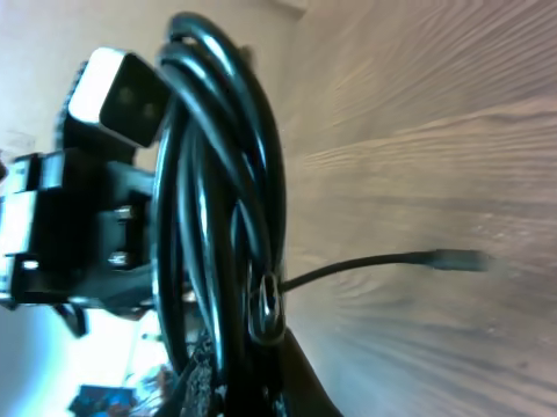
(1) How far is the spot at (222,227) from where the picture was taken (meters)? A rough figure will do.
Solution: About 0.08m
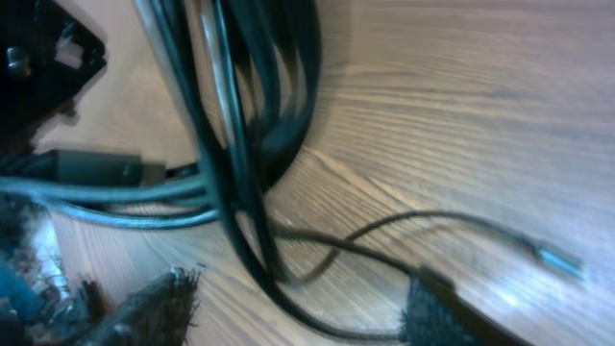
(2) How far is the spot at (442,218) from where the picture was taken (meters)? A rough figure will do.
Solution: About 0.26m
